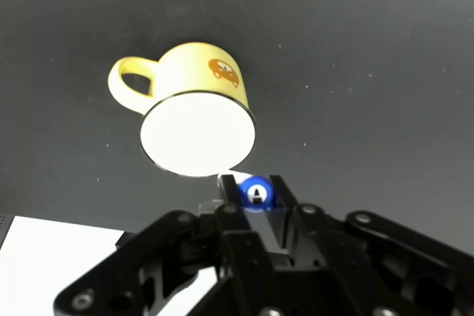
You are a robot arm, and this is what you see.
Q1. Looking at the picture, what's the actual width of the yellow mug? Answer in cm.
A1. Around 8.4 cm.

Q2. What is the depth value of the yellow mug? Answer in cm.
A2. Around 25.2 cm.

